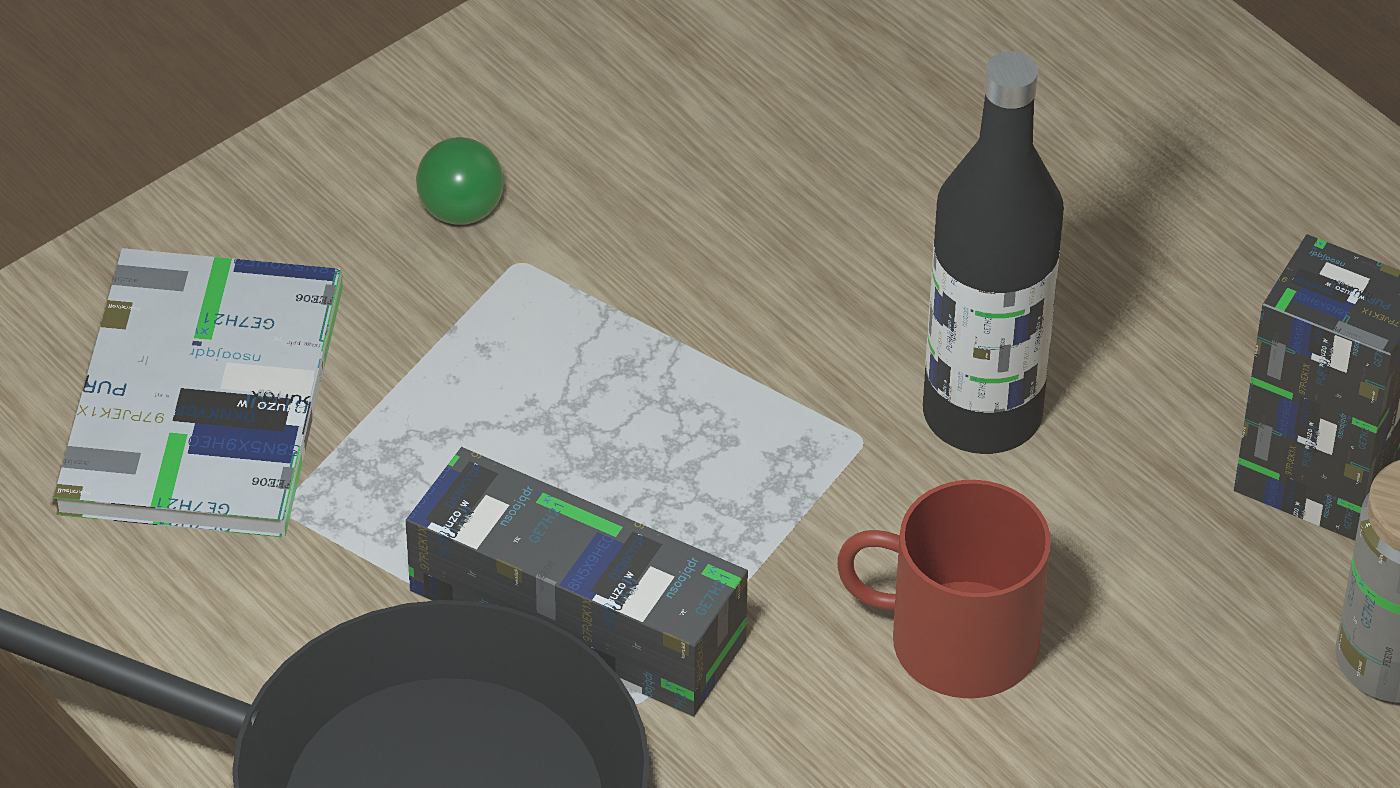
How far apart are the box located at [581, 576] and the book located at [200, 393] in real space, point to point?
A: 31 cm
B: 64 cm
A
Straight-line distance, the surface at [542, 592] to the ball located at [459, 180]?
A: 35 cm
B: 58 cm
A
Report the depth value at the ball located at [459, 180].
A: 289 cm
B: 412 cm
A
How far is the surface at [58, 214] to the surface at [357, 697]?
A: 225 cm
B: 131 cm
B
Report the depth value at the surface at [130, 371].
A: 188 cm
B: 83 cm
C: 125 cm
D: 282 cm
D
